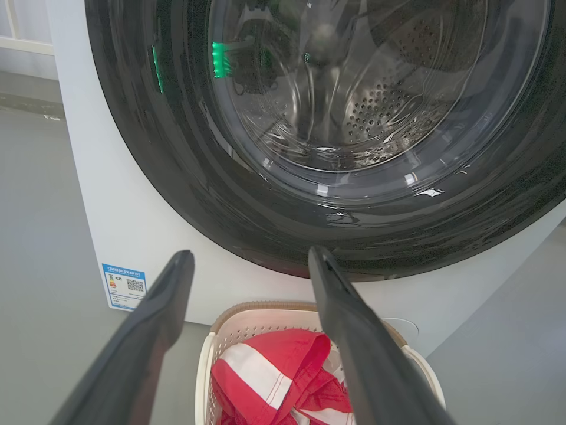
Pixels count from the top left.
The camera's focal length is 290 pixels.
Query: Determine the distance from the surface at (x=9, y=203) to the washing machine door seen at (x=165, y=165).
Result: 56.7 centimetres
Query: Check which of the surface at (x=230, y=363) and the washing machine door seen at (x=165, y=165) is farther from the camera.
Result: the surface at (x=230, y=363)
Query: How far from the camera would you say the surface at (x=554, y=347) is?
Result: 65.9 centimetres
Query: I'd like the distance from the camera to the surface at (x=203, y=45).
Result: 24.5 centimetres
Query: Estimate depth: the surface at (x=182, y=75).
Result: 24.9 centimetres
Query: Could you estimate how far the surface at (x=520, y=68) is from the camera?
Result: 25.4 centimetres
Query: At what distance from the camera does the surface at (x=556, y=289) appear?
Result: 84.8 centimetres
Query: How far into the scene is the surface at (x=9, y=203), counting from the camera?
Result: 57.4 centimetres
